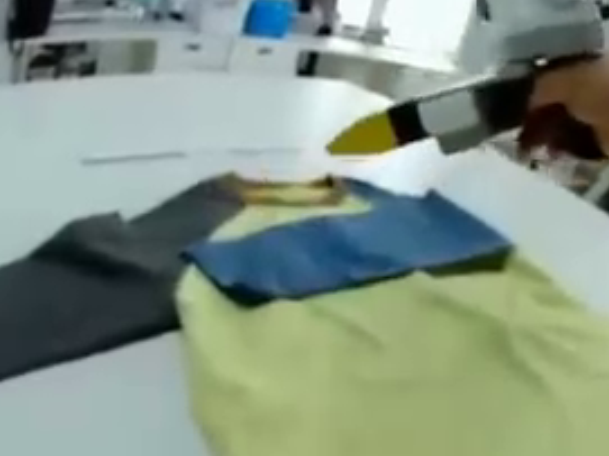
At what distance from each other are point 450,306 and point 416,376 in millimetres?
88

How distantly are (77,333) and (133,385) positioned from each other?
0.190 feet

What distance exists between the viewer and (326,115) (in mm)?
872

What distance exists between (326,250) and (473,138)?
0.149 meters

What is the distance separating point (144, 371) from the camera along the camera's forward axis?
0.244 m

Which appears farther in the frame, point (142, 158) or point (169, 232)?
point (142, 158)

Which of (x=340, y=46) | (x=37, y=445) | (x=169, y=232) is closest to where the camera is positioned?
(x=37, y=445)

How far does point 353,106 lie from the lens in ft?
3.256

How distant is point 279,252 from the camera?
362 mm

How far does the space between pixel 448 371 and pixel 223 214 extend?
233mm

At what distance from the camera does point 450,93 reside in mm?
262

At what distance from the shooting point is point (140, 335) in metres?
0.271

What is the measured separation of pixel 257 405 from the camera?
0.737 ft

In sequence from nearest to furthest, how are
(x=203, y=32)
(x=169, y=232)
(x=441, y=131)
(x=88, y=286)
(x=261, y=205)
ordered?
(x=441, y=131), (x=88, y=286), (x=169, y=232), (x=261, y=205), (x=203, y=32)

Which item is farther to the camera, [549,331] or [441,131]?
[549,331]

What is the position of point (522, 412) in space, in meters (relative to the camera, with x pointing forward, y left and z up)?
(0.242, -0.125, -0.107)

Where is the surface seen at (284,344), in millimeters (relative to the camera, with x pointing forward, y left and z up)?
(272, 13, -67)

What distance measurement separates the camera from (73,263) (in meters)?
0.321

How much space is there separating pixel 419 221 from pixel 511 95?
8.31 inches

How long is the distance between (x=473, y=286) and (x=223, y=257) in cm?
20.0

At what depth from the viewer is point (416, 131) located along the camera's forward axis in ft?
0.899

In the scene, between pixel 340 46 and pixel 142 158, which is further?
pixel 340 46

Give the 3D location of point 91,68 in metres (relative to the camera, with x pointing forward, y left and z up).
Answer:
(4.397, 2.274, 1.675)
